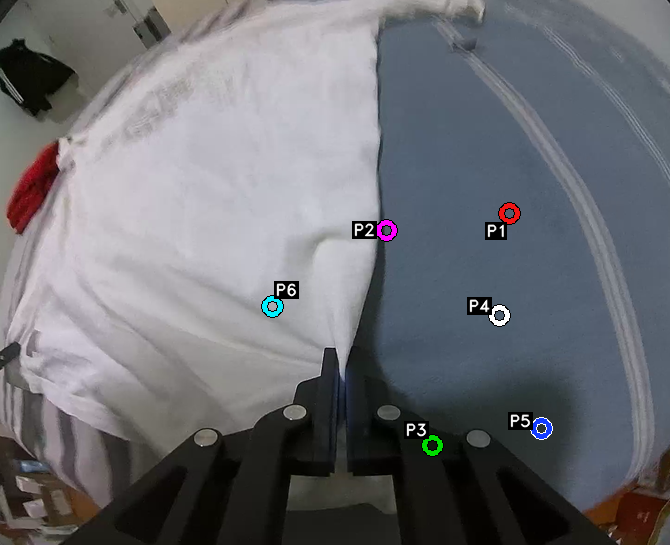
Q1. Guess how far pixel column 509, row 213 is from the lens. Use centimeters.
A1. Around 14 cm

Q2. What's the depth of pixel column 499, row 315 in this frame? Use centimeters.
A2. Around 12 cm

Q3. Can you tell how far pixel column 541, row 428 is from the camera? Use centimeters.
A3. Around 9 cm

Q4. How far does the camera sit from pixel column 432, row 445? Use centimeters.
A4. Around 7 cm

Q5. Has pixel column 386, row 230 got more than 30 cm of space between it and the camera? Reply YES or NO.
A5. NO

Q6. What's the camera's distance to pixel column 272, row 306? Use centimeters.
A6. Around 15 cm

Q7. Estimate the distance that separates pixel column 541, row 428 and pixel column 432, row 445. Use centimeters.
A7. Around 8 cm

